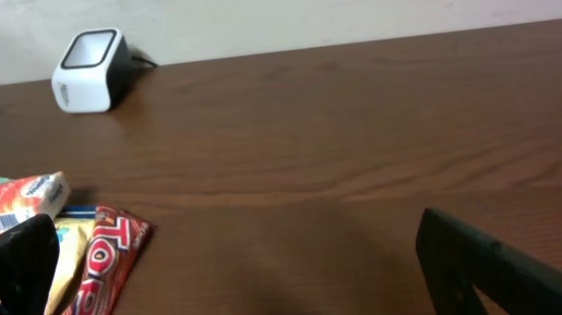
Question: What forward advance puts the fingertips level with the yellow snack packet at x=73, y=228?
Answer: around 15.3 cm

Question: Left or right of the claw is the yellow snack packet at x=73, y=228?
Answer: left

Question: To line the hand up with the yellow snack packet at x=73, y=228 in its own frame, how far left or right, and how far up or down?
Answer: 13.1 cm to the left, then 13.3 cm down

